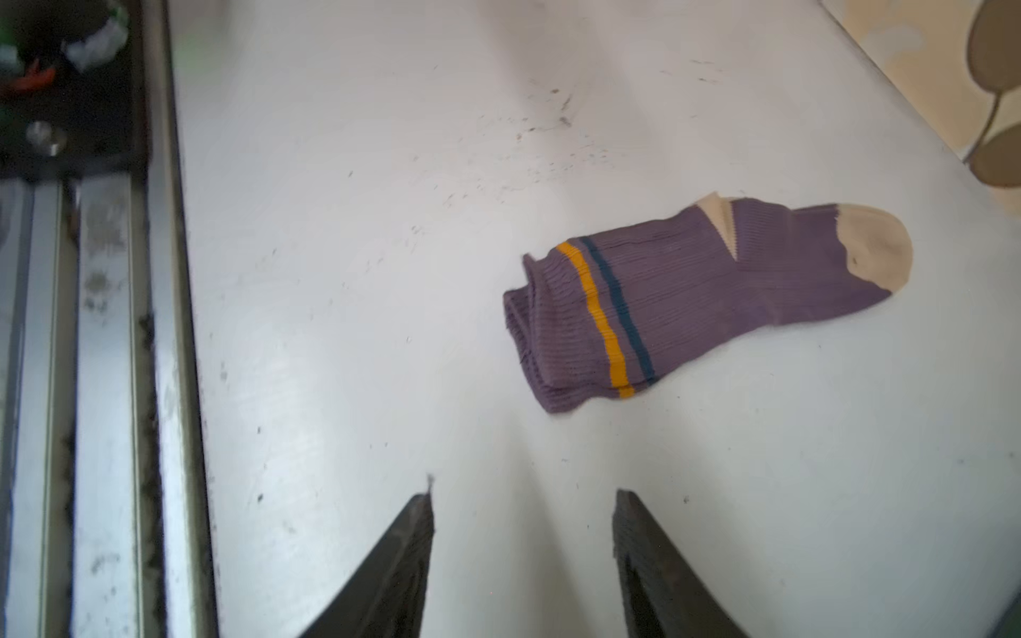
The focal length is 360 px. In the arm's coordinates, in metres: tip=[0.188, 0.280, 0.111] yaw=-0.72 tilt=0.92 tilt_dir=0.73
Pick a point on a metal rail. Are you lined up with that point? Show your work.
Metal rail: at (110, 387)
Spot straight below the gripper: (487, 503)
Gap right in the image ≈ -0.178 m
Gap up in the image ≈ 0.047 m
Image right, in the arm's axes = (cos(yaw), sin(yaw)) = (cos(-0.72), sin(-0.72)) = (0.752, -0.659)
Image up, in the arm's axes = (-sin(yaw), cos(yaw)) = (0.659, 0.752)
Move = gap right × image right + gap up × image up = -0.178 × (0.752, -0.659) + 0.047 × (0.659, 0.752) = (-0.103, 0.153) m
Goal = tip + move = (0.188, 0.280) + (-0.103, 0.153) = (0.085, 0.433) m
Distance to move = √((-0.103)² + 0.153²) = 0.184 m
Lined up (within 0.02 m)? 0.184 ≥ 0.02, so no
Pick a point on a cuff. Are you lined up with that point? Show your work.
Cuff: at (552, 342)
Spot straight below the gripper: (487, 503)
Gap right in the image ≈ 0.033 m
Gap up in the image ≈ 0.079 m
Image right, in the arm's axes = (cos(yaw), sin(yaw)) = (cos(-0.72), sin(-0.72)) = (0.752, -0.659)
Image up, in the arm's axes = (-sin(yaw), cos(yaw)) = (0.659, 0.752)
Move = gap right × image right + gap up × image up = 0.033 × (0.752, -0.659) + 0.079 × (0.659, 0.752) = (0.077, 0.038) m
Goal = tip + move = (0.188, 0.280) + (0.077, 0.038) = (0.265, 0.318) m
Distance to move = √(0.077² + 0.038²) = 0.086 m
Lined up (within 0.02 m)? 0.086 ≥ 0.02, so no
